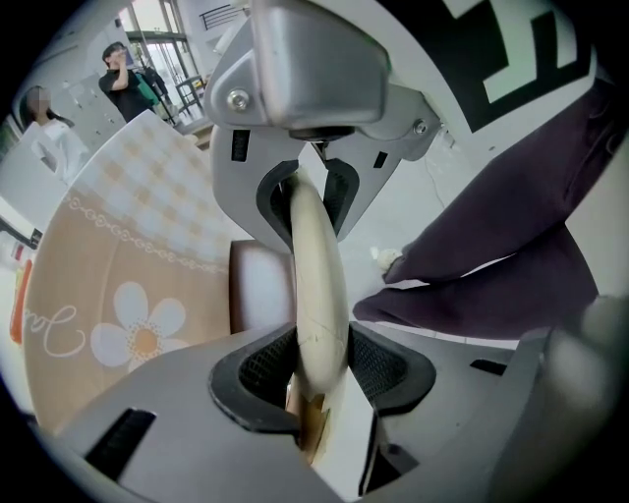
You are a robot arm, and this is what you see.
Depth comparison of the spot at (314, 239) and the spot at (340, 353): the farther is the spot at (314, 239).
The spot at (244, 185) sits 6.6 cm from the camera.
With the spot at (218, 190) set to zero depth, the spot at (202, 185) sits at 30.5 cm.
The spot at (305, 309) appears at a camera distance of 7.9 cm.
In camera coordinates, the spot at (340, 360) has a depth of 6.9 cm.
Measured in 3D, the distance from the spot at (244, 185) to the spot at (340, 360) is 10.4 cm.
